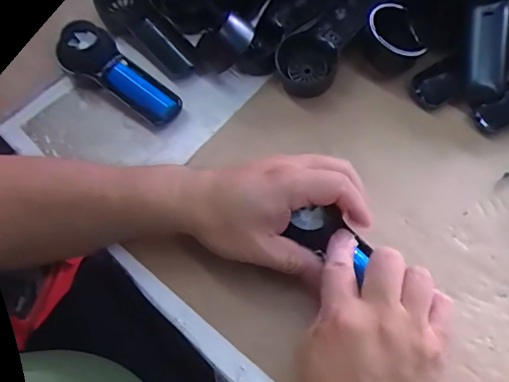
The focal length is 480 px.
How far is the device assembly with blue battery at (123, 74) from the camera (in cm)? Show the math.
Edges: (60, 35), (181, 109)
Real size ≈ 15.1 cm
Apparent size = sqrt((181 - 60)^2 + (109 - 35)^2) = 142 px
Distance = focal length * real size / apparent size = 480 * 15.1 / 142 = 51.0 cm
